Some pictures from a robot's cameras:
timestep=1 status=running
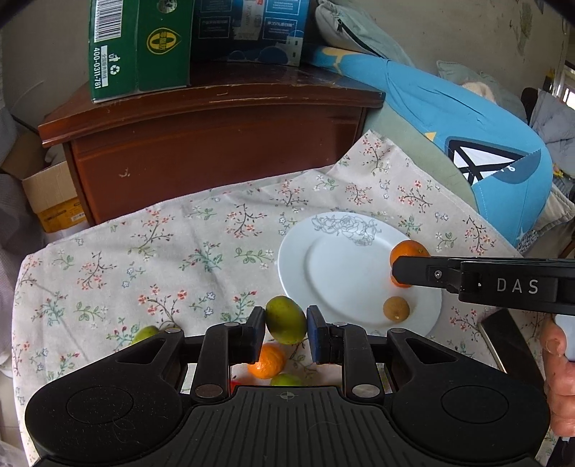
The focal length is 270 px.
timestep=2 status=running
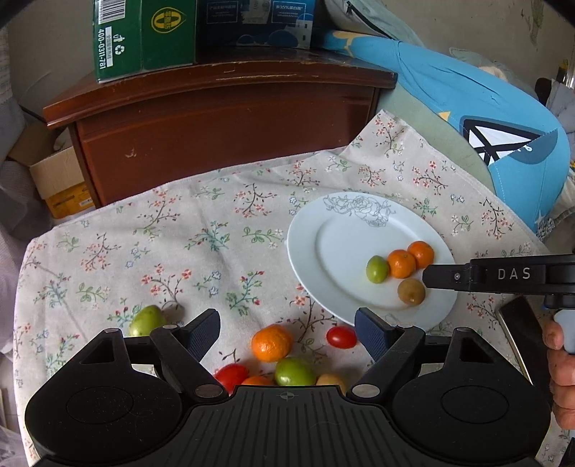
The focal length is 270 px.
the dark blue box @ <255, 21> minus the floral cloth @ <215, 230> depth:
85 millimeters
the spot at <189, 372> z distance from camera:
68 millimeters
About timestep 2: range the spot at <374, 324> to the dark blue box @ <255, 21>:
554 millimeters
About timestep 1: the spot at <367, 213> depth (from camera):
388 millimeters
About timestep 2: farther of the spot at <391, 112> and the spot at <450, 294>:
the spot at <391, 112>
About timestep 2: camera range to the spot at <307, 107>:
342 millimeters
